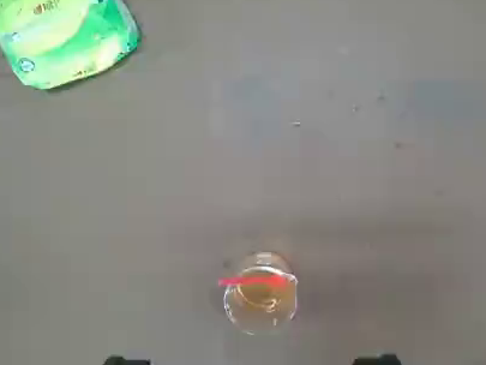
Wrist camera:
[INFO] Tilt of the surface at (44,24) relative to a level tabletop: 13 degrees
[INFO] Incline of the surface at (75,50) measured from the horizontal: 37 degrees
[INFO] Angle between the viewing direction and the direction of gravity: 8 degrees
